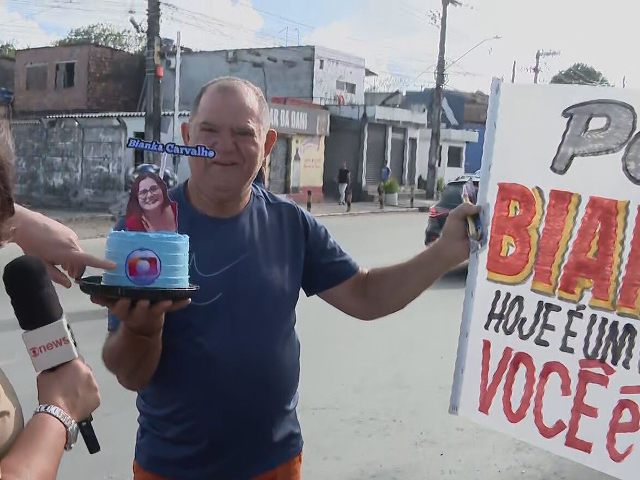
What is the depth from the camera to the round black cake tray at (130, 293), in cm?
180.5
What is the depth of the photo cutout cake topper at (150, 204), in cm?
192.6
